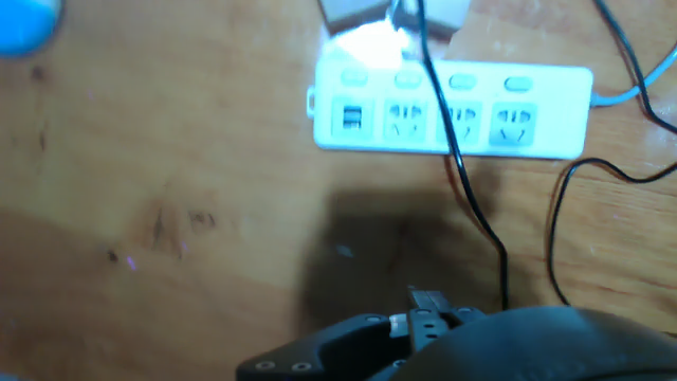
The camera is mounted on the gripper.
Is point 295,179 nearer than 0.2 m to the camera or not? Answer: Nope.
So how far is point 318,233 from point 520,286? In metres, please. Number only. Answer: 0.187
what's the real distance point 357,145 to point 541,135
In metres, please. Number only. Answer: 0.144
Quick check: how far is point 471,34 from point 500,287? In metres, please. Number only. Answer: 0.221
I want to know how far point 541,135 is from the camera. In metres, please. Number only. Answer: 0.376
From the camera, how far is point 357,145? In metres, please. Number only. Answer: 0.386
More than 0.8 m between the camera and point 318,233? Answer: Nope.
